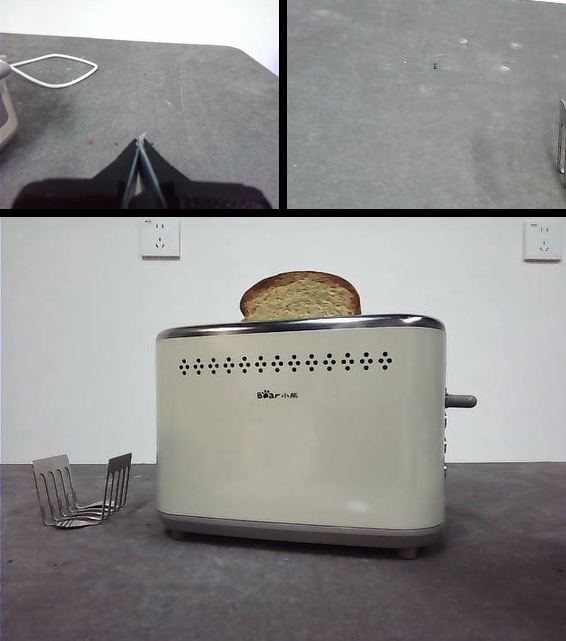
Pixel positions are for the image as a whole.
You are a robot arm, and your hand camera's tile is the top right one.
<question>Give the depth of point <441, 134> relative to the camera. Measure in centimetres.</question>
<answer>36.8</answer>
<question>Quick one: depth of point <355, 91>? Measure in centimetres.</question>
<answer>42.5</answer>
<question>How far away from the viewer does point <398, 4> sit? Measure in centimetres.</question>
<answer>65.1</answer>
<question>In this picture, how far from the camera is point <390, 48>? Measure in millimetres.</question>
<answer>515</answer>
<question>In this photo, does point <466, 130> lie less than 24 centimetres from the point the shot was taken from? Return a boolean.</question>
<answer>false</answer>
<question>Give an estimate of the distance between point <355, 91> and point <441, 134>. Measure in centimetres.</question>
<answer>10.2</answer>
